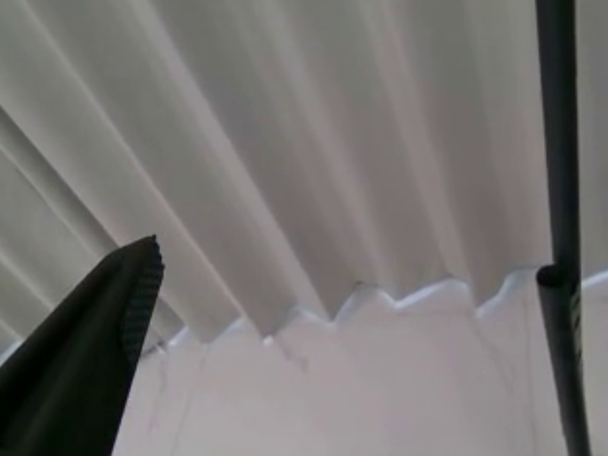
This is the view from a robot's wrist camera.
[INFO] depth reading for the spot at (468, 370): 1.3 m
[INFO] the spot at (566, 104) depth: 0.3 m
[INFO] camera depth of the spot at (39, 14): 1.1 m
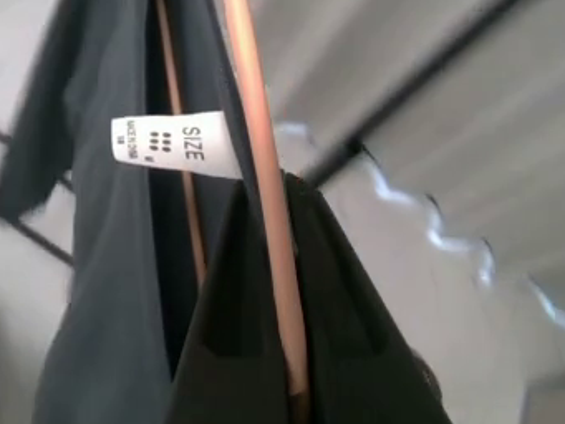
[INFO] depth reading for the spot at (463, 12): 1.0 m
[INFO] the spot at (491, 408) depth: 1.5 m
[INFO] camera depth of the spot at (400, 24): 1.1 m
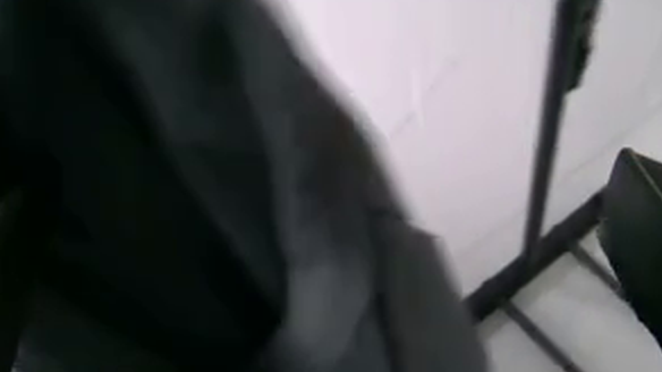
[INFO] depth reading for the spot at (520, 125): 1.3 m
[INFO] the spot at (651, 10) depth: 1.4 m
[INFO] camera depth of the spot at (456, 37): 1.4 m
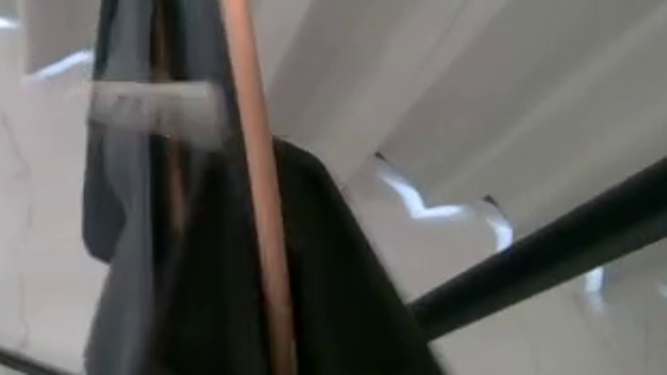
[INFO] depth reading for the spot at (348, 58): 1.0 m
[INFO] the spot at (620, 142) depth: 1.2 m
[INFO] camera depth of the spot at (644, 346): 1.5 m
